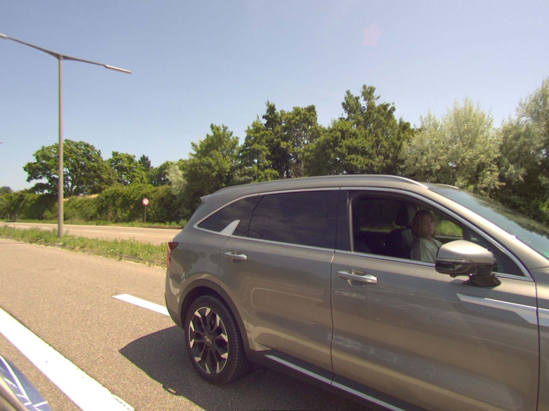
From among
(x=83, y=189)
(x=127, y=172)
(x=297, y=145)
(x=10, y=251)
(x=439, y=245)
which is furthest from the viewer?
(x=127, y=172)

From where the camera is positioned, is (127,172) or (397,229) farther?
(127,172)

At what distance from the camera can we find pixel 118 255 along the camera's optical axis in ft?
36.4

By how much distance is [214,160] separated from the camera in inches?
1111

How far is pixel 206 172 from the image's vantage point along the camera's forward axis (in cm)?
2824

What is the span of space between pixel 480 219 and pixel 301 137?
29.8 m

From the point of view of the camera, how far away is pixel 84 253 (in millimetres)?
12438

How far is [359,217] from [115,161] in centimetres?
8659

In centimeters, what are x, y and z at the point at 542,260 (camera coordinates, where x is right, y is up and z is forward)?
(220, -44, 274)

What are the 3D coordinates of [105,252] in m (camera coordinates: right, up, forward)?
(-5.67, -1.53, 11.71)

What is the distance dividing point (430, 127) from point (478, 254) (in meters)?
21.8

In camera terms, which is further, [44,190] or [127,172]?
[127,172]

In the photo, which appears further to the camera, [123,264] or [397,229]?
[123,264]

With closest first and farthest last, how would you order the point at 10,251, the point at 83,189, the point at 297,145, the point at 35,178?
the point at 10,251, the point at 297,145, the point at 35,178, the point at 83,189

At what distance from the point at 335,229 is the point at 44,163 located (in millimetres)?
66113

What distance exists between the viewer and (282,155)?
97.2 feet

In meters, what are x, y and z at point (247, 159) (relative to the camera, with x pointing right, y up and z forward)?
(-2.26, 3.76, 28.78)

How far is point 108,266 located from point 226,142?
2100 centimetres

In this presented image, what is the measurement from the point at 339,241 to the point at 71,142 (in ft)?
223

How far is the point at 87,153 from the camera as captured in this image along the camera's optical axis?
58486mm

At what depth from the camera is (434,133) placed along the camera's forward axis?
20694 mm

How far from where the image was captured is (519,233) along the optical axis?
1575 millimetres

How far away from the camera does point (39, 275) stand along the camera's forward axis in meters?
8.46
